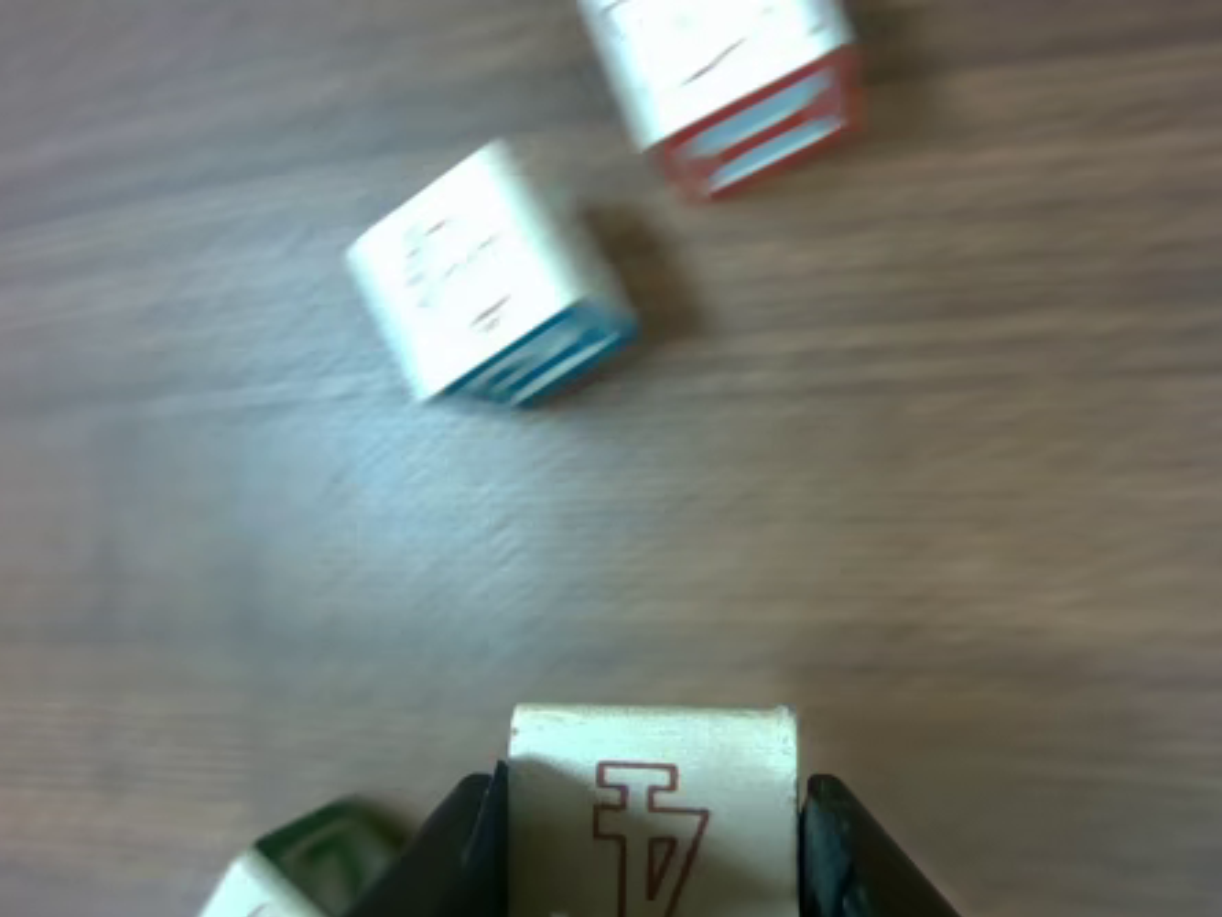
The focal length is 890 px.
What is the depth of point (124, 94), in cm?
19.6
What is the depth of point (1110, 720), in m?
0.141
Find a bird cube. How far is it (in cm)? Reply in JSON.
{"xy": [479, 270], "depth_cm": 13.8}
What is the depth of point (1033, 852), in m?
0.144
